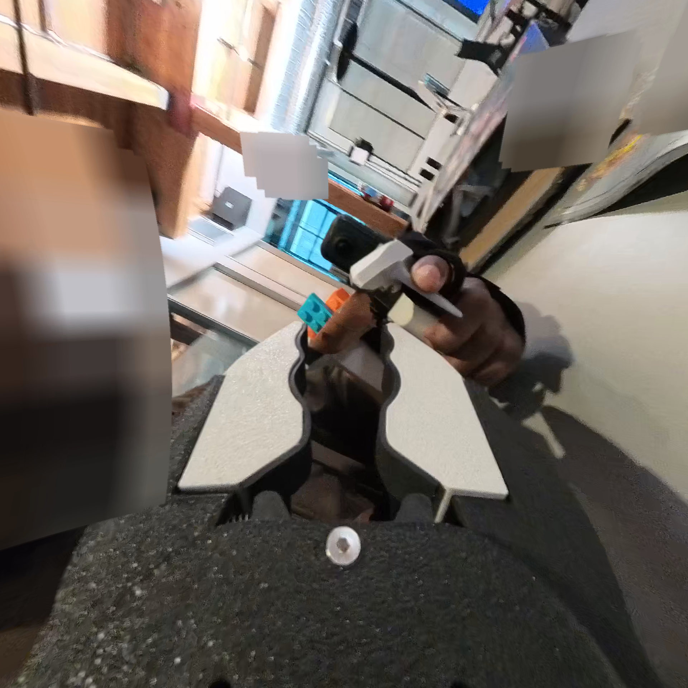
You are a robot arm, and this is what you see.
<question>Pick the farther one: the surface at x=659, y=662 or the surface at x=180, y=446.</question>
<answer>surface at x=659, y=662</answer>
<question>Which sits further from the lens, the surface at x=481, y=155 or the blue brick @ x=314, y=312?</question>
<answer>surface at x=481, y=155</answer>
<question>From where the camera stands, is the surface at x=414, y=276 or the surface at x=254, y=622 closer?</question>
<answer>surface at x=254, y=622</answer>
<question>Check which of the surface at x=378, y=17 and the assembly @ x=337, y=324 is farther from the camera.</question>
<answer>surface at x=378, y=17</answer>
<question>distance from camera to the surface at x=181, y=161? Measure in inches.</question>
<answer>116.1</answer>
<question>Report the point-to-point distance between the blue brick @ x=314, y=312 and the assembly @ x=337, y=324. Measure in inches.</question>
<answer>0.5</answer>
